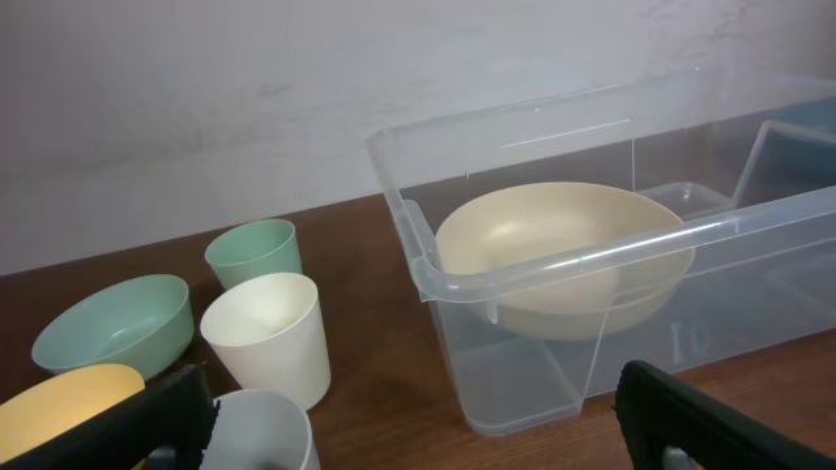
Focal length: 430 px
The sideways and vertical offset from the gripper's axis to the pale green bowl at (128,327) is 28.8 cm left and 19.3 cm down.
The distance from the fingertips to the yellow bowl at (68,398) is 33.6 cm.
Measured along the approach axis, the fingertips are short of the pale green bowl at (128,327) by 26.3 cm.
